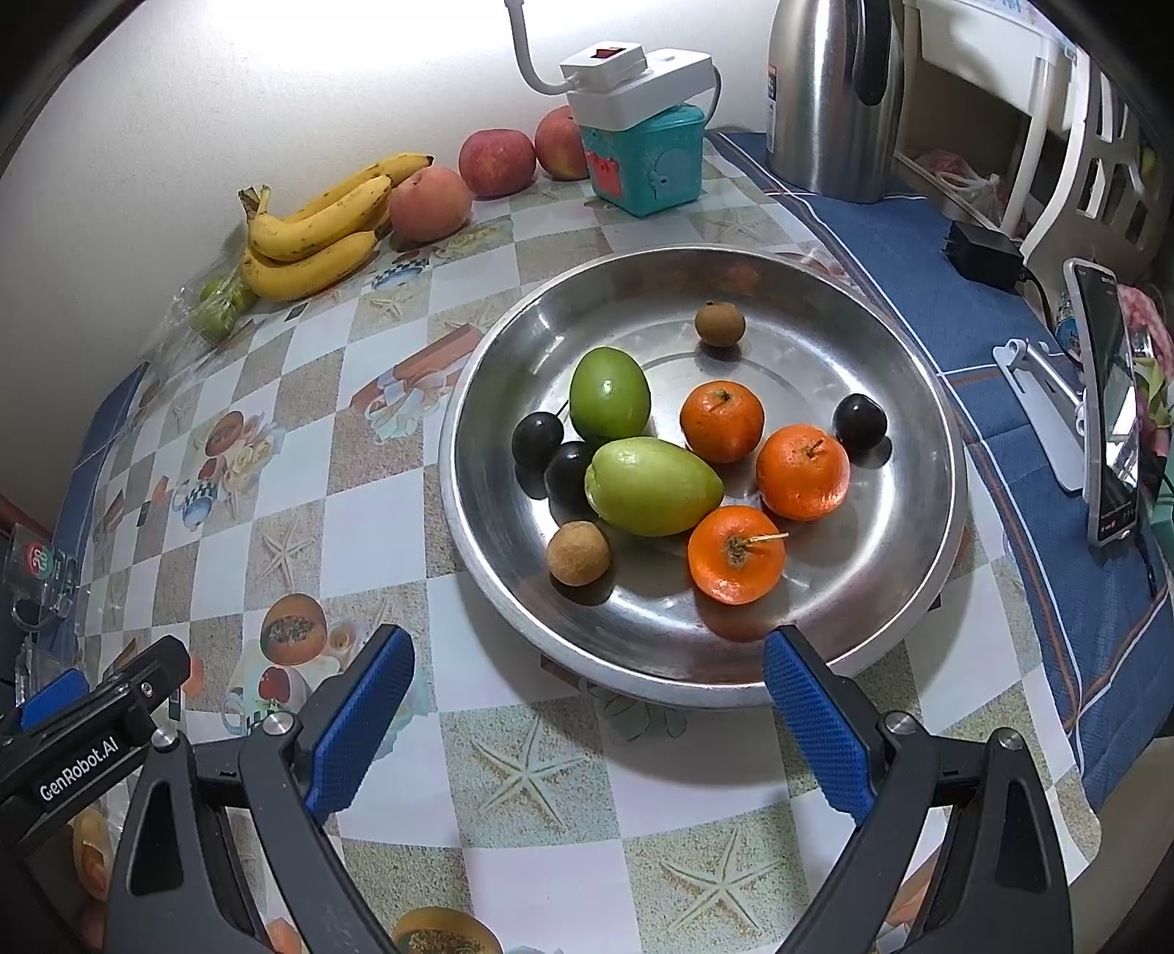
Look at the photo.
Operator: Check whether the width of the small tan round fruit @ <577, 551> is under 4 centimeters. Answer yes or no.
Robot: Yes
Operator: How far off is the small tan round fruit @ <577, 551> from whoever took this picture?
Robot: 16.9 centimeters
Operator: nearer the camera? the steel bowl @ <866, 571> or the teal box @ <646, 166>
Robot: The steel bowl
